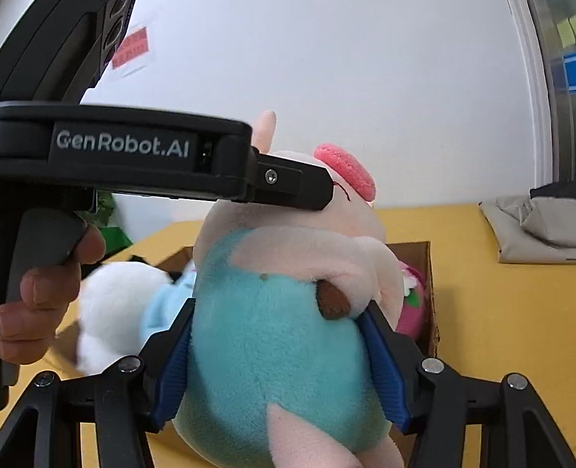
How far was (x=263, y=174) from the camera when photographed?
10.1 centimetres

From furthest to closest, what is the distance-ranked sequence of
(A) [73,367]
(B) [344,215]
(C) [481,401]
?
(A) [73,367], (B) [344,215], (C) [481,401]

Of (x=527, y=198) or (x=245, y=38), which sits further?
(x=245, y=38)

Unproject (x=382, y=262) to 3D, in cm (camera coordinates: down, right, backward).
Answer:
(1.2, 3.8, -12.1)

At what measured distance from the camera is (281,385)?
0.083 metres

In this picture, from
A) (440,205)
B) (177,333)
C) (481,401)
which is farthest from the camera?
(440,205)

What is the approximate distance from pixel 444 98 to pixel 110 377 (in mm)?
908

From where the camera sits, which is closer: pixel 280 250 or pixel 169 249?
pixel 280 250

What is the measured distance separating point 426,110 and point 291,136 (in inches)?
15.87

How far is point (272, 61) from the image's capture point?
2.691 feet

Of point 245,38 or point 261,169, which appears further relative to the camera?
point 245,38

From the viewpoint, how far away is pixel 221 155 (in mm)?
89

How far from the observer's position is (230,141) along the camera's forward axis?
0.295ft

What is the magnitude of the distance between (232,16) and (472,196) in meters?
0.923

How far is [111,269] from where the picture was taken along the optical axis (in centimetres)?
32.1

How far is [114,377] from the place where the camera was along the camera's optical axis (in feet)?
0.225

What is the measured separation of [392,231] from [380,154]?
0.260 m

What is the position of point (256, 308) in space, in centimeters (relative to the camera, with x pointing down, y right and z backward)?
(2.3, -1.0, -9.4)

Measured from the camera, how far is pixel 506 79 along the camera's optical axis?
63.2 centimetres

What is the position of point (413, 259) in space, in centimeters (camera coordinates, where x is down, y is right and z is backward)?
(3.7, 17.5, -40.5)

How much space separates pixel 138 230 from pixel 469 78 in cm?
134.0

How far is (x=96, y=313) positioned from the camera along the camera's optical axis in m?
0.278

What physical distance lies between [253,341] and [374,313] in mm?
43
